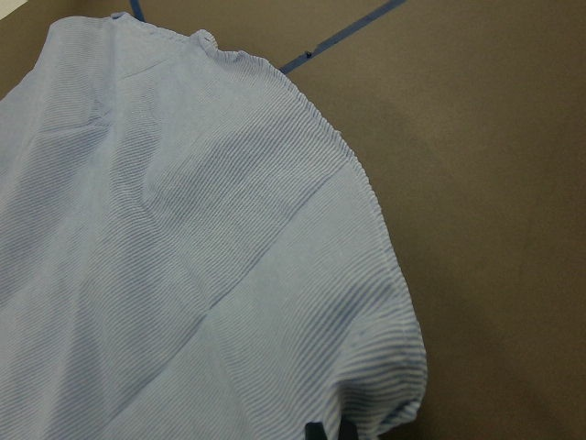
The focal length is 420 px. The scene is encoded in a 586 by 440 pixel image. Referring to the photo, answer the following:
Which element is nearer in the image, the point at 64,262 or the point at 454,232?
the point at 454,232

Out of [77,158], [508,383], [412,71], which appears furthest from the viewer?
[77,158]

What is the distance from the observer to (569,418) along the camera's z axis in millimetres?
195

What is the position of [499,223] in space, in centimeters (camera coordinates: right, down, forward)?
(11.8, 0.3, 24.3)

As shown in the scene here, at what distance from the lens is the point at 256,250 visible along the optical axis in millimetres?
255

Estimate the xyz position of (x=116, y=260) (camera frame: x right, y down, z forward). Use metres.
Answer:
(-0.120, 0.029, 0.287)

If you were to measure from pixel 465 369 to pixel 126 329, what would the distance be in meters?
0.20

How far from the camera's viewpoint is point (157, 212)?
0.29 metres

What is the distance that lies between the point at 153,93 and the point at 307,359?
0.26 meters

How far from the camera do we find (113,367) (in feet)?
0.86

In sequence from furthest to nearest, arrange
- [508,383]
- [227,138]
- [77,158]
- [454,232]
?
1. [77,158]
2. [227,138]
3. [454,232]
4. [508,383]

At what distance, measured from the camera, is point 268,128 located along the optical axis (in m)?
0.28

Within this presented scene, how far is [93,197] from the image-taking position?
324 mm

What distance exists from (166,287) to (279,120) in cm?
13.1

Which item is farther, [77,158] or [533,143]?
[77,158]

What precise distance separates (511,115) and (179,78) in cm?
24.9

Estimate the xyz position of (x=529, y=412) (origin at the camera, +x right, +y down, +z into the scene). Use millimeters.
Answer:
(113, 92, 201)

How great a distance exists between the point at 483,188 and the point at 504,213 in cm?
1.9

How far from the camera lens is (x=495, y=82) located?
0.913ft

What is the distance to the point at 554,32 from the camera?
284mm

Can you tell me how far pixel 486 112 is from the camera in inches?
10.69

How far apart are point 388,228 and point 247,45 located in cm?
22.6
